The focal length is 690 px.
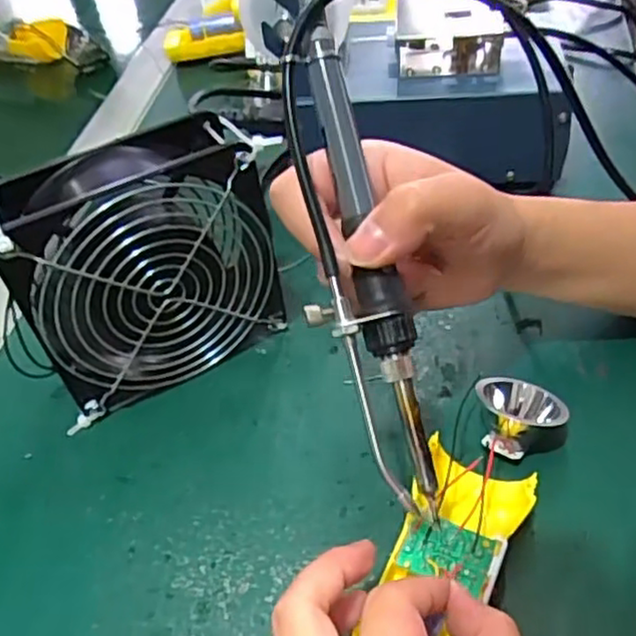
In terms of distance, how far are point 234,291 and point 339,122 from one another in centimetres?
12.5

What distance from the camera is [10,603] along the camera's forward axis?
0.305m

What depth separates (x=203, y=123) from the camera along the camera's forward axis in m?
0.346

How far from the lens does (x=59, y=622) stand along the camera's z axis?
11.70 inches

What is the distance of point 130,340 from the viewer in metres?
0.349

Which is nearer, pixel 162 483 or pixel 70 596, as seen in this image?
pixel 70 596

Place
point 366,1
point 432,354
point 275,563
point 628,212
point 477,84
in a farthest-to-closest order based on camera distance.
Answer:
point 366,1
point 477,84
point 432,354
point 628,212
point 275,563

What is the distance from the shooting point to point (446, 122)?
0.440m

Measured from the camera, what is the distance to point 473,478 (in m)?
0.315

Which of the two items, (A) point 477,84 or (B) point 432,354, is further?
(A) point 477,84

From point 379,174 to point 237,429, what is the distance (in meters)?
0.156

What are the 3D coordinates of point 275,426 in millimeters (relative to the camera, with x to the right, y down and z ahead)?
(-22, 56, 356)

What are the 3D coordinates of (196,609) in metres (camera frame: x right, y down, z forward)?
(-0.052, 0.126, 0.293)

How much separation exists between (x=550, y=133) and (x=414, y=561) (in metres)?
0.294

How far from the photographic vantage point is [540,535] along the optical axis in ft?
0.971

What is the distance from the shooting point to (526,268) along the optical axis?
30.9 centimetres

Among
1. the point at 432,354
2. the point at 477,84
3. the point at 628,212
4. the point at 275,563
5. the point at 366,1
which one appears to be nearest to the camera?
the point at 275,563

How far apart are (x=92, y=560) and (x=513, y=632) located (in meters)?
0.192

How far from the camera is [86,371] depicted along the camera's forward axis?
13.61 inches

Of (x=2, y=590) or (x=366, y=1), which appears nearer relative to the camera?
(x=2, y=590)

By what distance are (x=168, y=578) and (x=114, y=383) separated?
10.6cm

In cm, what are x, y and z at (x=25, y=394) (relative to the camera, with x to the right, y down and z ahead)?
(-15.8, 4.2, 38.7)

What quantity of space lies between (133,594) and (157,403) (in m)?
0.106
